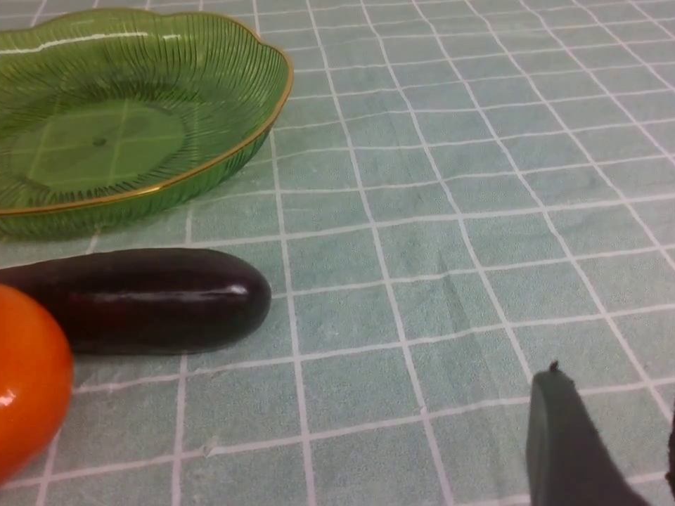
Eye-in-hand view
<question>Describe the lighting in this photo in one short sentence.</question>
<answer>The scene is evenly lit with soft light and a few reflections on shiny surfaces.</answer>
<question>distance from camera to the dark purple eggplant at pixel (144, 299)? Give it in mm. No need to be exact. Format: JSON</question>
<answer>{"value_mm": 265}</answer>
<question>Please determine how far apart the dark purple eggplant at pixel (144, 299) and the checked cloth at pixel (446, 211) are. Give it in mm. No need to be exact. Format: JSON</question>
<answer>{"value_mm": 172}</answer>
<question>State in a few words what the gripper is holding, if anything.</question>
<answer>Nothing, it's empty</answer>
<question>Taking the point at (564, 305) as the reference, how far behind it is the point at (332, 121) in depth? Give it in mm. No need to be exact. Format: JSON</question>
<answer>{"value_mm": 137}</answer>
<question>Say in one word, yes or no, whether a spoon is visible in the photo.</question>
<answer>No</answer>
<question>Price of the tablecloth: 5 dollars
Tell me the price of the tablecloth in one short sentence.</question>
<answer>The tablecloth costs 5 dollars.</answer>
